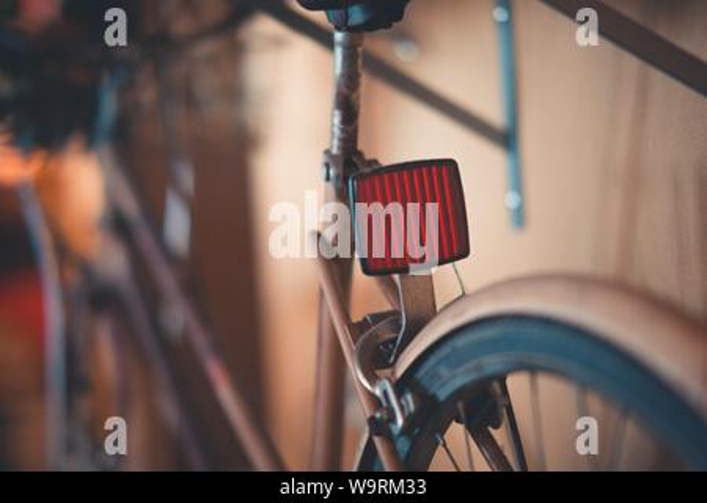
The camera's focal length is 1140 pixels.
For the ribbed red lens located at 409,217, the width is 8.3 cm.
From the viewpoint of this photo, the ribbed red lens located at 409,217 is 84.9 cm away.
